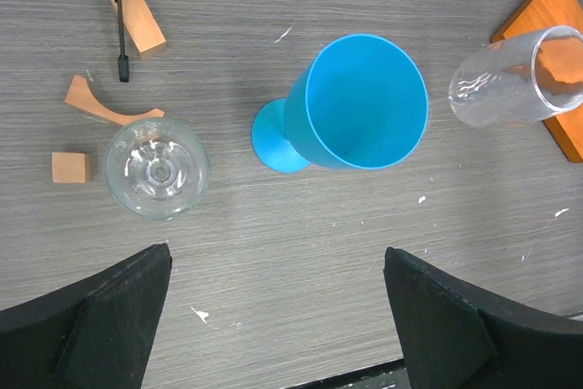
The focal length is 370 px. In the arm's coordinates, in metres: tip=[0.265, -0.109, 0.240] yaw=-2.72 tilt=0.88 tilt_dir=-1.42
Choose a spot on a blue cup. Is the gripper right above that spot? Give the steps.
Blue cup: pixel (349, 120)
Going straight down, the gripper lands at: (209, 217)
Gap right in the picture ≈ 0.106 m
Gap up in the picture ≈ 0.084 m
Picture right, in the arm's axes = (cos(yaw), sin(yaw)) = (cos(-2.72), sin(-2.72)) = (-0.912, -0.409)
Picture up, in the arm's axes = (-sin(yaw), cos(yaw)) = (0.409, -0.912)
Move = gap right × picture right + gap up × picture up = 0.106 × (-0.912, -0.409) + 0.084 × (0.409, -0.912) = (-0.062, -0.120) m
Target = tip + move = (0.265, -0.109) + (-0.062, -0.120) = (0.203, -0.229) m
Length of the move = √((-0.062)² + (-0.120)²) = 0.135 m
Lined up (within 0.02 m)? 0.135 ≥ 0.02, so no
